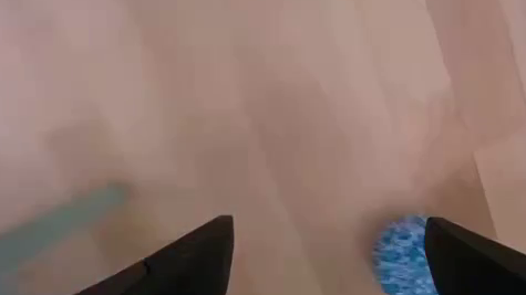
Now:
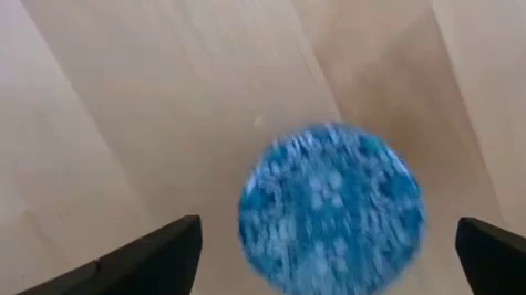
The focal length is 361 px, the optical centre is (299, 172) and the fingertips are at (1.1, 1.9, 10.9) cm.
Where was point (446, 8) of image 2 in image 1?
[482, 156]
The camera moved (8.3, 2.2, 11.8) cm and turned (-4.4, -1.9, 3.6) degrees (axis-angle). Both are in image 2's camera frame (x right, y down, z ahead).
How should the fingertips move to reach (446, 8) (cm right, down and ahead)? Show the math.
In image 1: (482, 156)
Lens distortion: small
Corrected for the turn = (482, 156) rotated by (4.4, 1.9, -3.6) degrees = (497, 115)
Parallax in y = 115 - 8 = 107 px
Pixels from centre = 115 - 172 = -57 px
Depth = (focal length * move down - pixels from centre * move ahead) / parallax = (361 * 2.2 - (-57) * 11.8) / 107 = (794.2 - (-672.6)) / 107 = 1466.8 / 107 = 13.7 cm
Right of the camera = (x - centre x) * depth / focal length = (446 - 299) * 13.7 / 361 = 5.6 cm
Down from the camera = (y - centre y) * depth / focal length = (8 - 172) * 13.7 / 361 = -6.2 cm
Offset = (right, down, depth) - fingertips = (5.6, -6.2, 13.7) - (1.1, 1.9, 10.9) = (4.5, -8.1, 2.8) cm
Between the fingers? no
